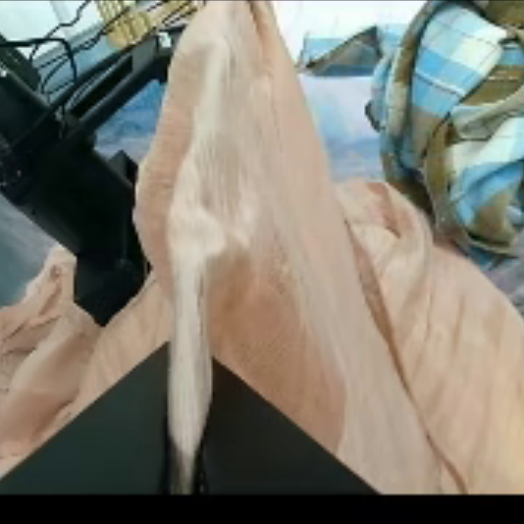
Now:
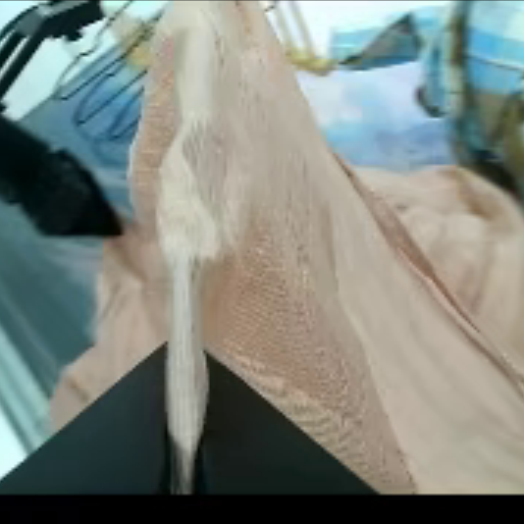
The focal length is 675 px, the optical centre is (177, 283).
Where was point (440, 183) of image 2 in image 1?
[366, 196]
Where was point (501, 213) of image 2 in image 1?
[411, 230]
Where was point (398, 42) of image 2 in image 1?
[361, 53]
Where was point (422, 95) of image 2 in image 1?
[369, 108]
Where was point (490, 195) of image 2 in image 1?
[407, 213]
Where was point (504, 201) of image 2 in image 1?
[416, 219]
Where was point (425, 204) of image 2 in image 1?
[347, 213]
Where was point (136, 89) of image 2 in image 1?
hidden
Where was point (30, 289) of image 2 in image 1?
out of view
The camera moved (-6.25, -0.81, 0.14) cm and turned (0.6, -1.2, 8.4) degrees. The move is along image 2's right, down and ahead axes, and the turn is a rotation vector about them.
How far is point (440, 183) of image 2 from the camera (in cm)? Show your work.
In image 1: (366, 196)
Lens distortion: small
Without the rotation = (366, 196) rotated by (-0.6, 1.2, -8.4) degrees = (367, 175)
Disparity in x = 367 - 440 = -73 px
Pixels from centre = 367 - 177 = 190 px
Depth = (focal length × move right - pixels from centre × move ahead) / disparity = (675 × (-6.25) - 190 × 0.14) / (-73) = (-4218.75 - 26.6) / (-73) = -4245.35 / (-73) = 58.2 cm
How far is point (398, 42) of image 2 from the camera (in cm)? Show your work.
In image 1: (361, 53)
Lens distortion: small
Without the rotation = (361, 53) rotated by (-0.6, 1.2, -8.4) degrees = (340, 34)
Disparity in x = 340 - 398 = -58 px
Pixels from centre = 340 - 177 = 163 px
Depth = (focal length × move right - pixels from centre × move ahead) / disparity = (675 × (-6.25) - 163 × 0.14) / (-58) = (-4218.75 - 22.82) / (-58) = -4241.57 / (-58) = 73.1 cm
